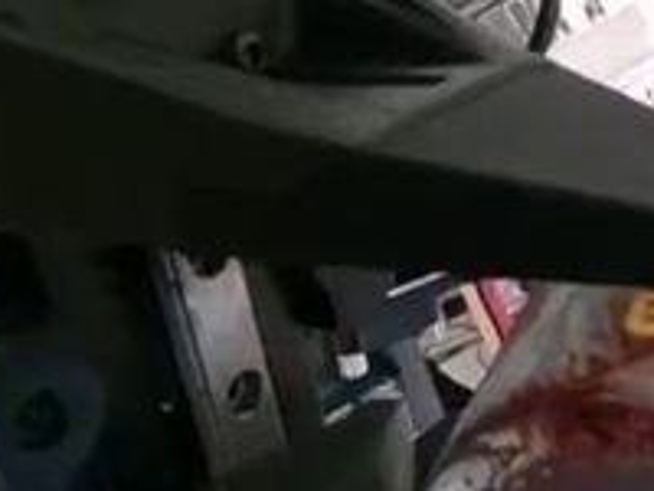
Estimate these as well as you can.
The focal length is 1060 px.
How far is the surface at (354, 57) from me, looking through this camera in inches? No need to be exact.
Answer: about 5 in
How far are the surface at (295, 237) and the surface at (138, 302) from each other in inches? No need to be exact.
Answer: about 2 in
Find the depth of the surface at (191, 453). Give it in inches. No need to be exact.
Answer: about 6 in
